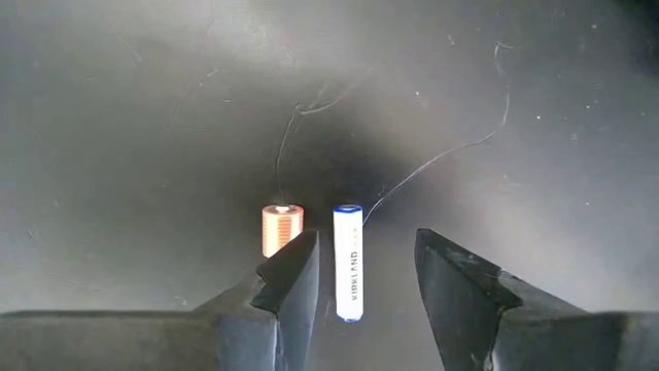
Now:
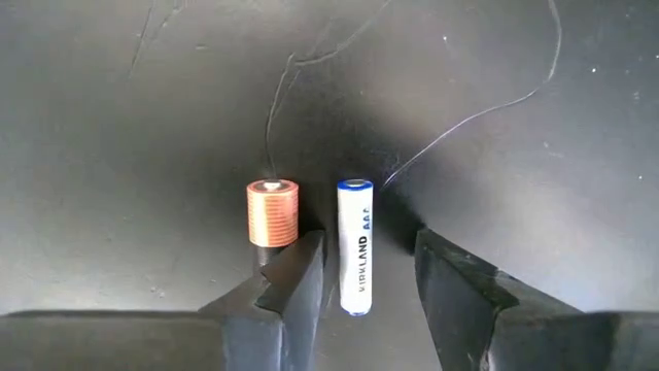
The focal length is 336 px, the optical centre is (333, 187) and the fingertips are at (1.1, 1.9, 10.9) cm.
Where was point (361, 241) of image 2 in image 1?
[353, 256]
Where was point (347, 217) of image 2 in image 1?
[341, 235]
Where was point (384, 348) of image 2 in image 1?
[375, 352]
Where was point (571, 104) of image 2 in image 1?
[523, 142]
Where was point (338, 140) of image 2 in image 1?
[335, 173]
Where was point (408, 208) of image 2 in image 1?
[394, 227]
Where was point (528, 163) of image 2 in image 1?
[491, 189]
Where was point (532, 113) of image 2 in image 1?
[491, 150]
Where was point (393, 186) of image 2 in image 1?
[380, 209]
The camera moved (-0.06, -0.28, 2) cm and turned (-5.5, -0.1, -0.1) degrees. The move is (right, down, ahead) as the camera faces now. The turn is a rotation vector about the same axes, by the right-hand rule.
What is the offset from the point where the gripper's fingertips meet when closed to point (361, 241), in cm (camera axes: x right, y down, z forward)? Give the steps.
Match in image 1: (353, 256)
Lens distortion: small
With the camera's turn undone = (353, 256) rotated by (5.5, 0.1, 0.1) degrees = (353, 223)
Parallax in y = 223 − 241 = -18 px
Pixels from centre = 223 − 187 = 36 px
Depth = (focal length × move down − pixels from centre × move ahead) / parallax = (336 × (-0.28) − 36 × 2) / (-18) = (-94.08 − 72) / (-18) = -166.08 / (-18) = 9.2 cm
Right of the camera = (x − centre x) × depth / focal length = (361 − 333) × 9.2 / 336 = 0.8 cm
Down from the camera = (y − centre y) × depth / focal length = (241 − 187) × 9.2 / 336 = 1.5 cm
From the fingertips = (right, down, depth) − fingertips = (0.8, 1.5, 9.2) − (1.1, 1.9, 10.9) = (-0.3, -0.4, -1.7) cm
Between the fingers? yes
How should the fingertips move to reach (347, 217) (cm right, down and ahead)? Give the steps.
Match in image 1: (341, 235)
Lens distortion: small
With the camera's turn undone = (341, 235) rotated by (5.5, 0.1, 0.1) degrees = (341, 202)
Parallax in y = 202 − 217 = -15 px
Pixels from centre = 202 − 187 = 15 px
Depth = (focal length × move down − pixels from centre × move ahead) / parallax = (336 × (-0.28) − 15 × 2) / (-15) = (-94.08 − 30) / (-15) = -124.08 / (-15) = 8.3 cm
Right of the camera = (x − centre x) × depth / focal length = (347 − 333) × 8.3 / 336 = 0.3 cm
Down from the camera = (y − centre y) × depth / focal length = (217 − 187) × 8.3 / 336 = 0.7 cm
From the fingertips = (right, down, depth) − fingertips = (0.3, 0.7, 8.3) − (1.1, 1.9, 10.9) = (-0.8, -1.2, -2.6) cm
Between the fingers? no
